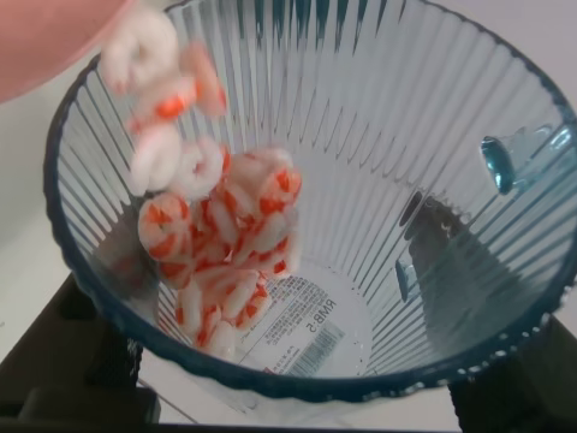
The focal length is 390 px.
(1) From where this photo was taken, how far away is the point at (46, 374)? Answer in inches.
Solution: around 2.5 in
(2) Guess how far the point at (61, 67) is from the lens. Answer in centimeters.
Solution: around 10.2 cm
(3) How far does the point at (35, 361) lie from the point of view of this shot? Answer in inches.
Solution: around 2.6 in
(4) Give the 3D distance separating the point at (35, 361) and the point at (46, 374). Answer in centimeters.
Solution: around 0.4 cm
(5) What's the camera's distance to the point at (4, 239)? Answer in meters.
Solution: around 0.233 m
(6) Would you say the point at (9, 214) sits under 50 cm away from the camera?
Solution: yes
